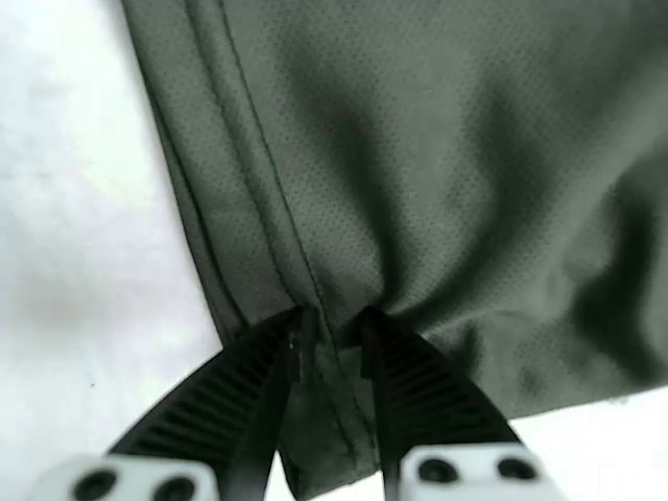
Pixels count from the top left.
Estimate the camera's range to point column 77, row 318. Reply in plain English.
The z-distance from the camera to point column 77, row 318 is 12.6 centimeters.
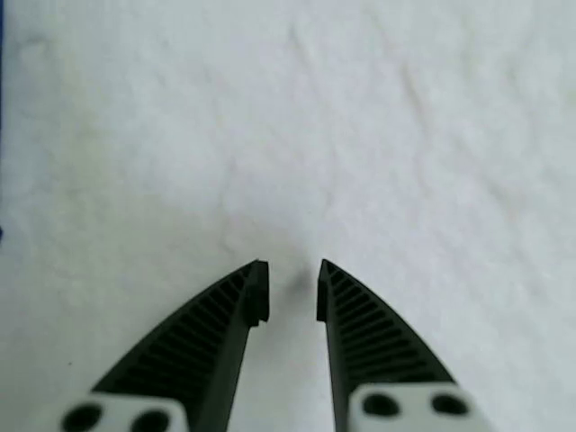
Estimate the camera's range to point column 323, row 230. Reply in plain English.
The z-distance from the camera to point column 323, row 230 is 13.8 centimeters.
